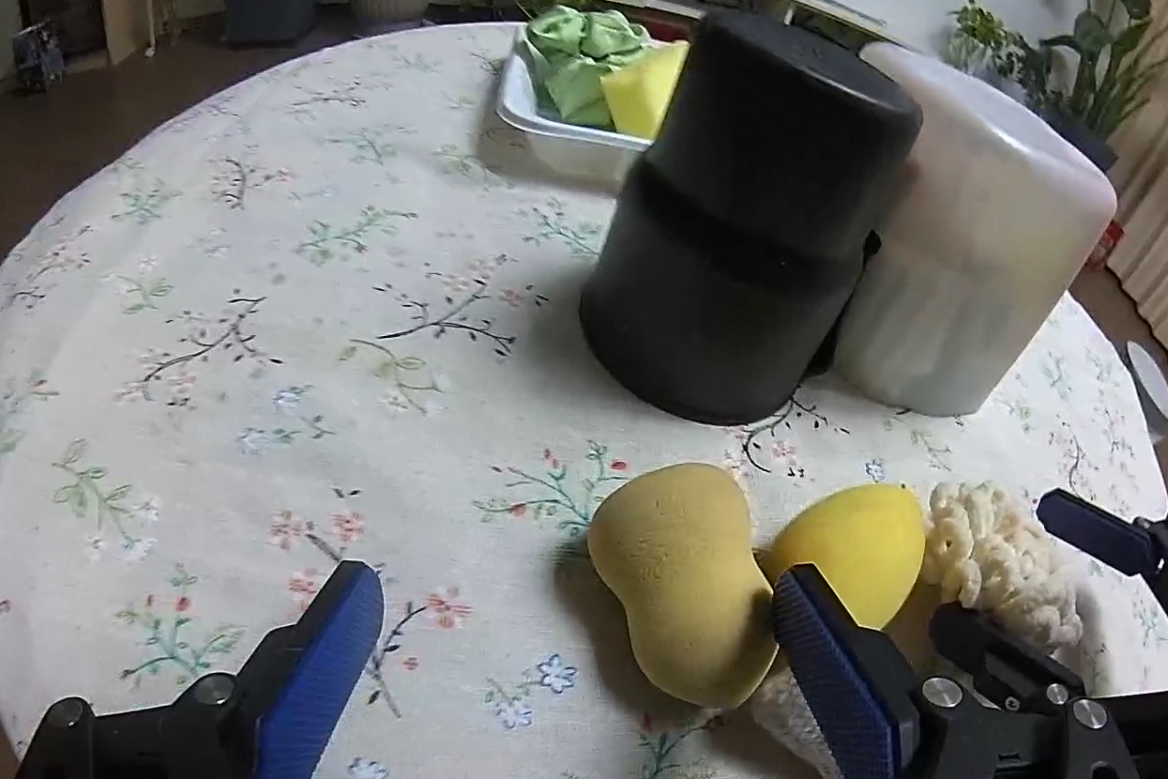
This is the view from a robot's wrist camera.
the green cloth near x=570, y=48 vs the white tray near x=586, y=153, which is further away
The green cloth.
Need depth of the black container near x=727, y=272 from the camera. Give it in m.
Around 0.146 m.
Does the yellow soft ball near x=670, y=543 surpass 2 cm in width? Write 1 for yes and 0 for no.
1
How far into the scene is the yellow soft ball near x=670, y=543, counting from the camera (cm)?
Around 12.0 cm.
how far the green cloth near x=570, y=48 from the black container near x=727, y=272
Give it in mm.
Around 214 mm.
